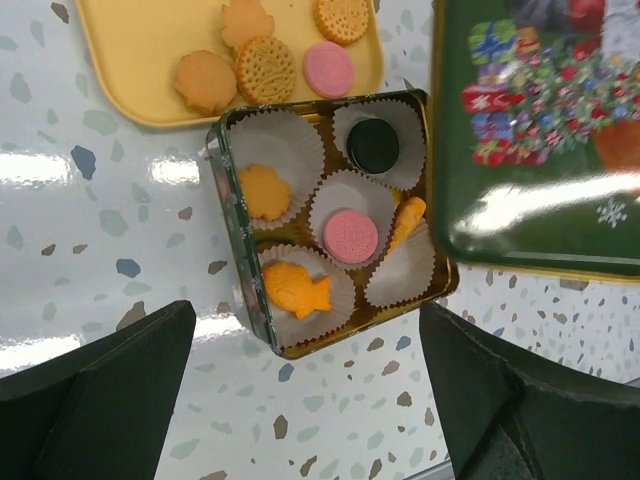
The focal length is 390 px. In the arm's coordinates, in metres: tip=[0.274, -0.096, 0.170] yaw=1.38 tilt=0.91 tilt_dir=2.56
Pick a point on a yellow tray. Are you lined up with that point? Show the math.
Yellow tray: at (138, 39)
Going straight down, the gripper lands at: (219, 271)
Offset right in the image ~ -0.056 m
Offset up in the image ~ 0.156 m
Image right, in the arm's axes = (cos(yaw), sin(yaw)) = (cos(1.38), sin(1.38)) = (0.190, 0.982)
Image up, in the arm's axes = (-sin(yaw), cos(yaw)) = (-0.982, 0.190)
Move = offset right * image right + offset up * image up = -0.056 * (0.190, 0.982) + 0.156 * (-0.982, 0.190) = (-0.164, -0.025) m
Target = tip + move = (0.274, -0.096) + (-0.164, -0.025) = (0.110, -0.121) m
Length of the move = sqrt((-0.164)**2 + (-0.025)**2) = 0.166 m
Lined up (within 0.02 m)? 0.166 >= 0.02, so no
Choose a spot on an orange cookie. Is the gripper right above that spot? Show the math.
Orange cookie: at (265, 64)
Going straight down, the gripper lands at: (219, 271)
Offset right in the image ~ 0.027 m
Offset up in the image ~ 0.149 m
Image right, in the arm's axes = (cos(yaw), sin(yaw)) = (cos(1.38), sin(1.38)) = (0.190, 0.982)
Image up, in the arm's axes = (-sin(yaw), cos(yaw)) = (-0.982, 0.190)
Move = offset right * image right + offset up * image up = 0.027 * (0.190, 0.982) + 0.149 * (-0.982, 0.190) = (-0.141, 0.055) m
Target = tip + move = (0.274, -0.096) + (-0.141, 0.055) = (0.133, -0.041) m
Length of the move = sqrt((-0.141)**2 + 0.055**2) = 0.151 m
Lined up (within 0.02 m)? 0.151 >= 0.02, so no
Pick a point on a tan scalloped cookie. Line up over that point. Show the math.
Tan scalloped cookie: at (341, 19)
Going straight down, the gripper lands at: (219, 271)
Offset right in the image ~ 0.093 m
Offset up in the image ~ 0.200 m
Image right, in the arm's axes = (cos(yaw), sin(yaw)) = (cos(1.38), sin(1.38)) = (0.190, 0.982)
Image up, in the arm's axes = (-sin(yaw), cos(yaw)) = (-0.982, 0.190)
Move = offset right * image right + offset up * image up = 0.093 * (0.190, 0.982) + 0.200 * (-0.982, 0.190) = (-0.179, 0.129) m
Target = tip + move = (0.274, -0.096) + (-0.179, 0.129) = (0.095, 0.033) m
Length of the move = sqrt((-0.179)**2 + 0.129**2) = 0.221 m
Lined up before moving (within 0.02 m)? 0.221 >= 0.02, so no
